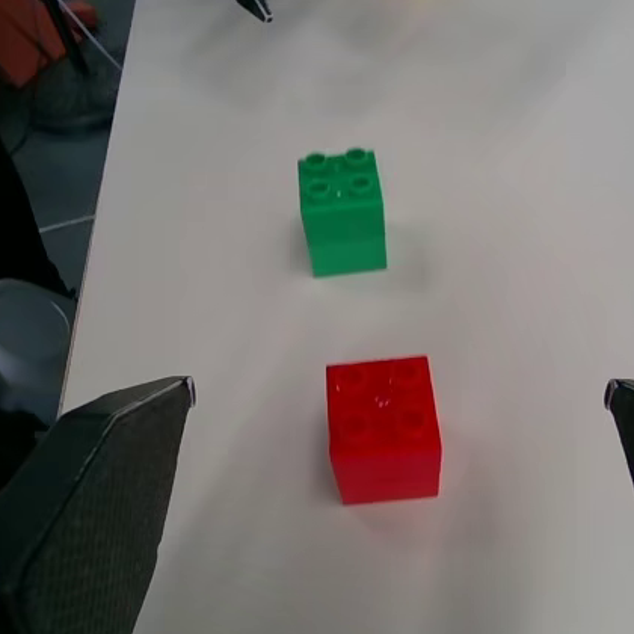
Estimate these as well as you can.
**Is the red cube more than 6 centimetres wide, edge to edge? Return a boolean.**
false

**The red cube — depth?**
roughly 15.2 centimetres

